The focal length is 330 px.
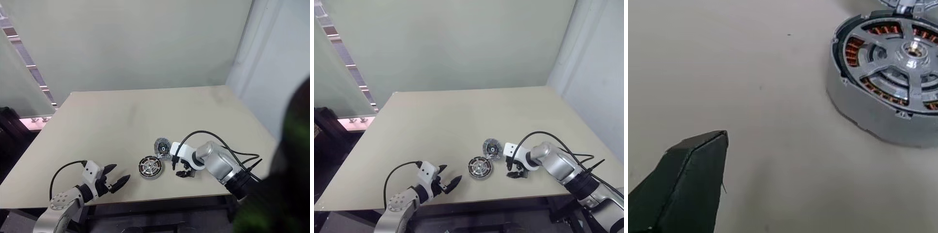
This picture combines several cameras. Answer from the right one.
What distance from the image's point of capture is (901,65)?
17.7cm

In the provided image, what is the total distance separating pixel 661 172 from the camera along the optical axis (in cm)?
7.4

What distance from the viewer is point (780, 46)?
21.3 centimetres

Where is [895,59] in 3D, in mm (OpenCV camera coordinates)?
(63, -32, 180)

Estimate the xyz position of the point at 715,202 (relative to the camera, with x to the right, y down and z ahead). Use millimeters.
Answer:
(-18, 23, 92)

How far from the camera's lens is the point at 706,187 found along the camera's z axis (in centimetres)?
8.5

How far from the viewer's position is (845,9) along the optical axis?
240 mm

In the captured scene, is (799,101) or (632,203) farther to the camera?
(799,101)

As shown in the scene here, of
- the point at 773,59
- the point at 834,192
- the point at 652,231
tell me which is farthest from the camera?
the point at 773,59

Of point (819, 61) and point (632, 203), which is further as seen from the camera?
point (819, 61)

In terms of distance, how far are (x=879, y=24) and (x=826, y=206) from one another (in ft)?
0.39

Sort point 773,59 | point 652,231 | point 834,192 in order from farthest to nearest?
point 773,59 > point 834,192 > point 652,231

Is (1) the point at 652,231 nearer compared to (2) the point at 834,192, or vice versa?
(1) the point at 652,231

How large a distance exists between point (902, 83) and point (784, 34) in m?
0.09

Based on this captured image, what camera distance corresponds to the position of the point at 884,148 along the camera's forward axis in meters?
0.17

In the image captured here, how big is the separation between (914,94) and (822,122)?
5.0cm

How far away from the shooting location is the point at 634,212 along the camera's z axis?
0.07 meters

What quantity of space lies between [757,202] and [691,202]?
0.07 m

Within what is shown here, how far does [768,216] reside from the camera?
0.14 m

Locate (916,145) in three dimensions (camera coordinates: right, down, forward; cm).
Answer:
(7.1, 1.6, 17.3)

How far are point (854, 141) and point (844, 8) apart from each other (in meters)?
0.12

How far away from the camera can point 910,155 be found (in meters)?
0.17
